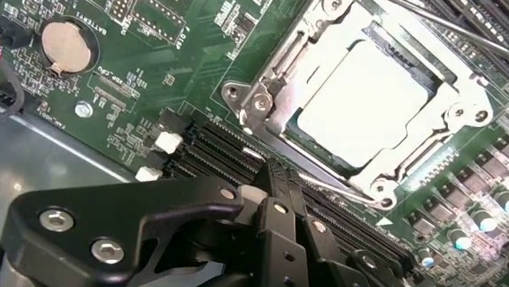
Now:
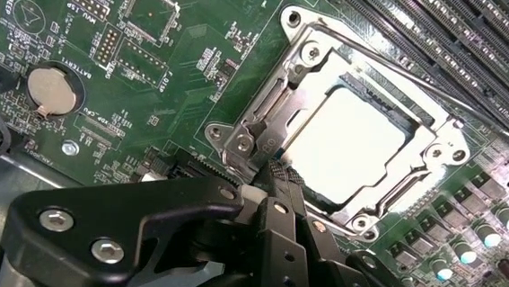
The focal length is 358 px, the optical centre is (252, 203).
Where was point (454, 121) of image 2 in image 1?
[478, 79]
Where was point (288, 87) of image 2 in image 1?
[309, 42]
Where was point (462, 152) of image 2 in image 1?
[485, 113]
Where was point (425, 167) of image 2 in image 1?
[446, 129]
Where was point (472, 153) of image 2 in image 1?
[495, 114]
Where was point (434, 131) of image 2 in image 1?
[458, 89]
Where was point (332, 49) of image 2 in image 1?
[355, 1]
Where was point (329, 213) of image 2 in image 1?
[346, 178]
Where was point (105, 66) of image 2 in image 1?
[121, 21]
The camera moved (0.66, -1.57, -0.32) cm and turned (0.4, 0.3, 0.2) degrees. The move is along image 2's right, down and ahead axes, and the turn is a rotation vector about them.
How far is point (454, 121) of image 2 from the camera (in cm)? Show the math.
In image 1: (478, 79)
Lens distortion: small
With the camera's turn undone = (478, 79) rotated by (-0.4, -0.3, -0.2) degrees = (474, 81)
Parallax in y = 81 − 121 = -40 px
Pixels from centre = 81 − 203 = -122 px
Depth = (focal length × move down − pixels from centre × move ahead) ÷ parallax = (358 × (-1.57) − (-122) × (-0.32)) ÷ (-40) = (-562.06 − 39.04) ÷ (-40) = -601.1 ÷ (-40) = 15.0 cm
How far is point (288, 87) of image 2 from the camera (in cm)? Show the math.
In image 1: (309, 42)
Lens distortion: small
With the camera's turn undone = (309, 42) rotated by (-0.4, -0.3, -0.2) degrees = (306, 45)
Parallax in y = 45 − 87 = -42 px
Pixels from centre = 45 − 203 = -158 px
Depth = (focal length × move down − pixels from centre × move ahead) ÷ parallax = (358 × (-1.57) − (-158) × (-0.32)) ÷ (-42) = (-562.06 − 50.56) ÷ (-42) = -612.62 ÷ (-42) = 14.6 cm
